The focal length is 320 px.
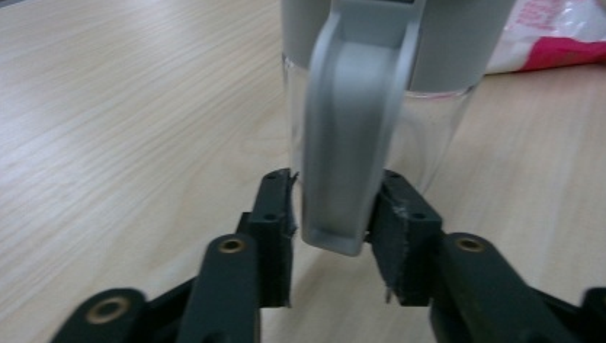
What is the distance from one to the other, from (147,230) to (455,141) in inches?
6.71

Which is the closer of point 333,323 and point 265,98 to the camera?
point 333,323

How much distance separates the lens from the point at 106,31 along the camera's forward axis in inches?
10.98

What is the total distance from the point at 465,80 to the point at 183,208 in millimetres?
132

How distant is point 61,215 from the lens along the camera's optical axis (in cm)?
15.3

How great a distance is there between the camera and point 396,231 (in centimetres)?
7.8

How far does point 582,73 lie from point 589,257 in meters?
0.16

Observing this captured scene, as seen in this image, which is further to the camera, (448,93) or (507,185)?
(507,185)

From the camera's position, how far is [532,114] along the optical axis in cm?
19.7

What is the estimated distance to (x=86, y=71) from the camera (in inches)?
9.30

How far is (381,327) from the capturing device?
0.12 m

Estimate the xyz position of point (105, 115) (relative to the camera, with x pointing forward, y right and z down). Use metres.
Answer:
(0.202, -0.127, -0.036)

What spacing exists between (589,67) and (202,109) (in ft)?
0.92

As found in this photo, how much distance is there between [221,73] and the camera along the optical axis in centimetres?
23.1

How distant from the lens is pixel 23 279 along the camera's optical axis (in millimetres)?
133

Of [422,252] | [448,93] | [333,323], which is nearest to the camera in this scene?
[422,252]

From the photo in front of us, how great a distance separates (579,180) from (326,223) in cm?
15.6

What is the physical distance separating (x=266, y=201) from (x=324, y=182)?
0.02 m

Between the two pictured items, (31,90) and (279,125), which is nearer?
(279,125)

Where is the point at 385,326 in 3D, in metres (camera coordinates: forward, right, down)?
(0.119, 0.031, 0.059)

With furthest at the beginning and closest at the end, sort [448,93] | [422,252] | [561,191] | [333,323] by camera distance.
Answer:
1. [561,191]
2. [333,323]
3. [448,93]
4. [422,252]

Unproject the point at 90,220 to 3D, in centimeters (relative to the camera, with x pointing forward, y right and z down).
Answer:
(15.1, -10.2, 2.3)

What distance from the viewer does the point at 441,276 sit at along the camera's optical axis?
69mm
